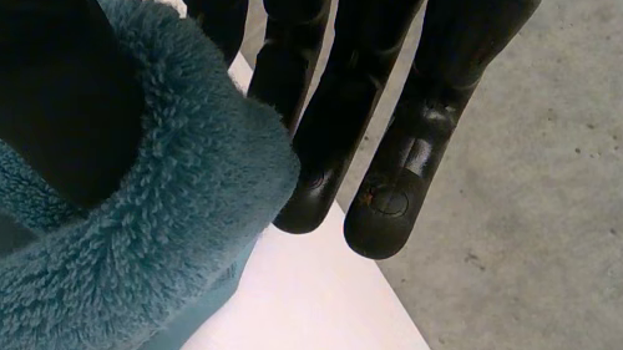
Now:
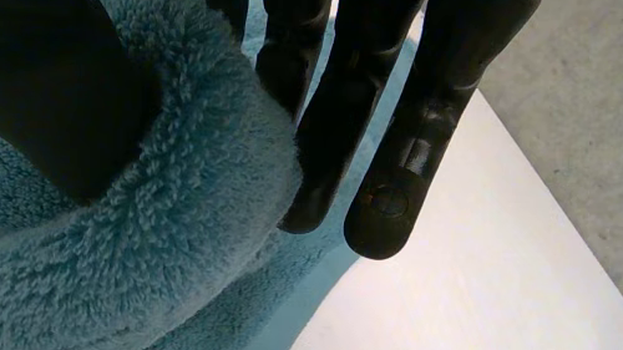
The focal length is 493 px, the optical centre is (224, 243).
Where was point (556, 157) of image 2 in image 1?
[402, 268]
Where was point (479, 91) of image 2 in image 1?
[337, 204]
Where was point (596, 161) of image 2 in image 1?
[433, 274]
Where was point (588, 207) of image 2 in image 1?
[429, 314]
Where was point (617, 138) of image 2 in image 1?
[448, 256]
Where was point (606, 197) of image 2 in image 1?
[442, 306]
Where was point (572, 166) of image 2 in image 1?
[415, 277]
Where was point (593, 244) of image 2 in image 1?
[435, 348]
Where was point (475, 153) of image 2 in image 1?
[332, 265]
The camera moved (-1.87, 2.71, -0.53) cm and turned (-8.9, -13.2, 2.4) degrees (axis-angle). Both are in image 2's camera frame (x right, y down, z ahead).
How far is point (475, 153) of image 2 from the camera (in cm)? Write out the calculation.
In image 1: (332, 265)
Lens distortion: small
Corrected for the turn = (332, 265) rotated by (8.9, 13.2, -2.4) degrees = (460, 179)
Disparity in y = 179 - 153 = 26 px
Pixels from centre = 179 - 243 = -64 px
Depth = (focal length · move down - pixels from centre · move ahead) / disparity = (493 · 2.71 - (-64) · (-0.53)) / 26 = (1336.03 - 33.92) / 26 = 1302.11 / 26 = 50.1 cm
